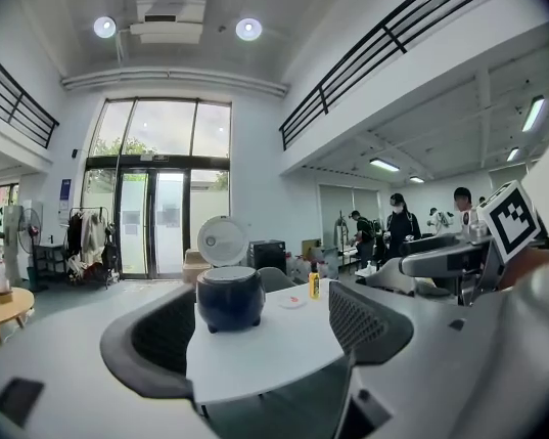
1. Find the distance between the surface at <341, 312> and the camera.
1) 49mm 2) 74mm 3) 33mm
2
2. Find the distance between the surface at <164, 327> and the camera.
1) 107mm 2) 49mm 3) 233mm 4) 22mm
2
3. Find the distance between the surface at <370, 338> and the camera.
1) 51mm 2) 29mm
1
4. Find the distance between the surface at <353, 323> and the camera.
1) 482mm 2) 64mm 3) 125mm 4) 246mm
2
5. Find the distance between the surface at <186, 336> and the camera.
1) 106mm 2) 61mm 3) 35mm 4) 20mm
2
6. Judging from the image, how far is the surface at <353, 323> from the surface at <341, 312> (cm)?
1.1cm
